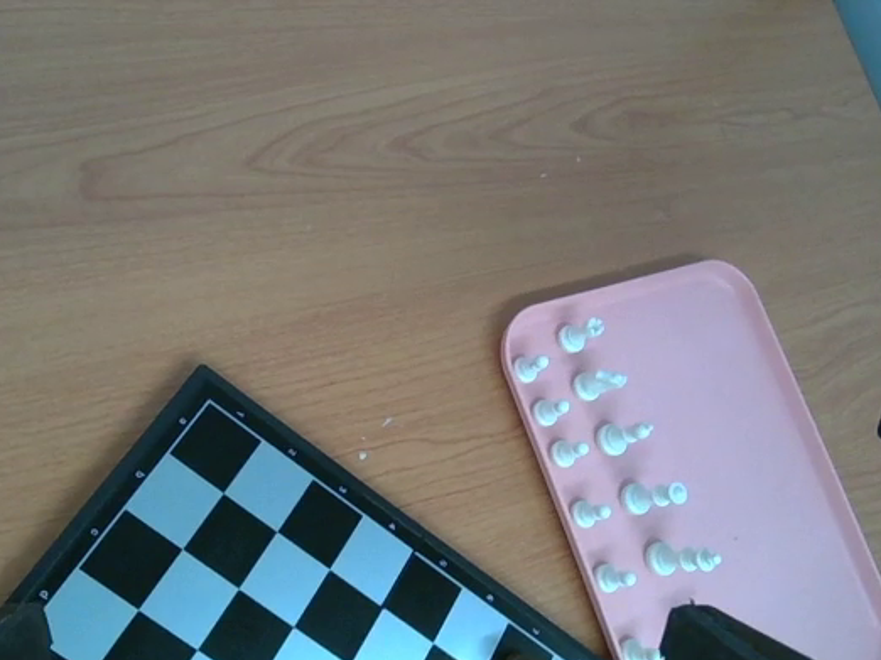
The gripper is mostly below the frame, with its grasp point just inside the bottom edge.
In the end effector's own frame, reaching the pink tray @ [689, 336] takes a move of 22.8 centimetres to the right, 7.3 centimetres down and 35.8 centimetres forward.
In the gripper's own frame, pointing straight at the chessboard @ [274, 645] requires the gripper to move down.
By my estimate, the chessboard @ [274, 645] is 30.2 centimetres from the camera.
